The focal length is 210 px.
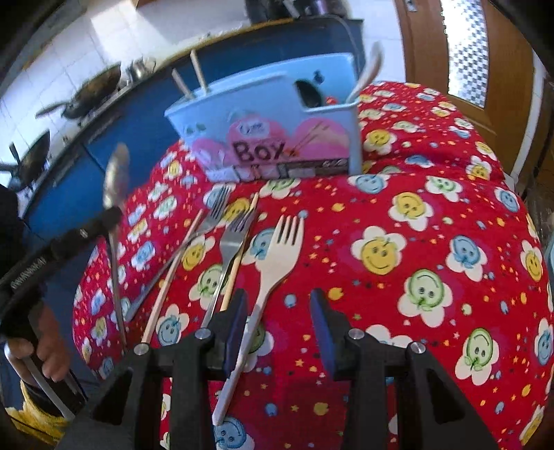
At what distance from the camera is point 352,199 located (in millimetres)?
172

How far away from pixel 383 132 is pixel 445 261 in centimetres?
17.3

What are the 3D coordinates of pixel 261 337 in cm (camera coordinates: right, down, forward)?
(-1.1, 6.4, 13.0)

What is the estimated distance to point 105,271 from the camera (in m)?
0.227

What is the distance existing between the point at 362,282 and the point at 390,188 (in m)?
0.090

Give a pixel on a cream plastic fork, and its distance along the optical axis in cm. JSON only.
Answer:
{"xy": [274, 256], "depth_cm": 16.1}

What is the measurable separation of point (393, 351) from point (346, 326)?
2.4cm

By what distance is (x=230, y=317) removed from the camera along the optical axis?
0.091 m

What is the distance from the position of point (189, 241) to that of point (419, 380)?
0.212 metres

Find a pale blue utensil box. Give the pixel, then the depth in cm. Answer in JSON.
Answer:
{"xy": [274, 128], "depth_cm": 16.5}

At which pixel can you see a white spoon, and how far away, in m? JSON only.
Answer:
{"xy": [369, 74], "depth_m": 0.121}

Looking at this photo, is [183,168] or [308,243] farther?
[183,168]

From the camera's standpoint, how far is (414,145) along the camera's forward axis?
190 millimetres

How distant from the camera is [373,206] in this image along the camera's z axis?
15.9 cm

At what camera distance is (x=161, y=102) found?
524 mm

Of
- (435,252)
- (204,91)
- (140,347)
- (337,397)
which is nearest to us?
(140,347)

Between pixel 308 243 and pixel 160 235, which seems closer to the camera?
pixel 308 243

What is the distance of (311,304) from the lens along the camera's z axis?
113mm

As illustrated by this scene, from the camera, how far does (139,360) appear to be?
0.185 ft

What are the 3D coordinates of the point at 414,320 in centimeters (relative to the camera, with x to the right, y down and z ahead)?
(8.3, 4.9, 10.3)
